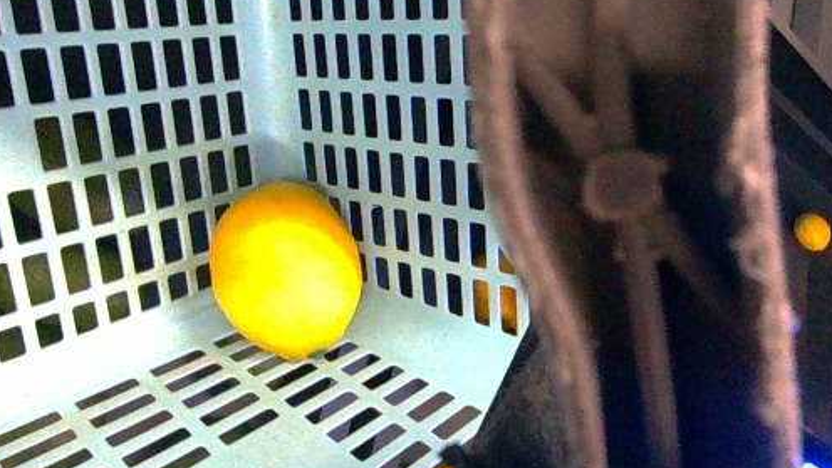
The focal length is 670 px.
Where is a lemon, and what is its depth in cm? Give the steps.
Pixel: (284, 269)
Endpoints: (234, 201), (338, 339)
Span in the image = sqrt((338 - 234)**2 + (339 - 201)**2) = 173 px
Physical span ~ 7.8 cm
Distance from the camera = focal length * physical span / span in the image = 670 * 7.8 / 173 = 30.2 cm
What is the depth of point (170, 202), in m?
0.298
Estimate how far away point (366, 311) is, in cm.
32.7
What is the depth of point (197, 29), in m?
0.301
